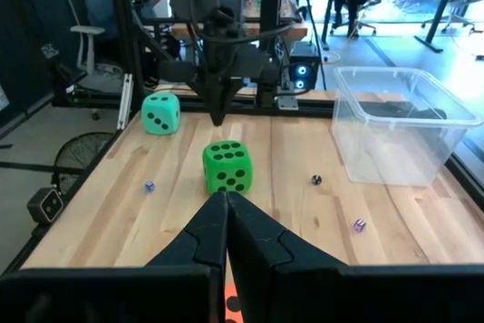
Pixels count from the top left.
The distance separating the green die at 227,159 from the fingertips is 40 cm.
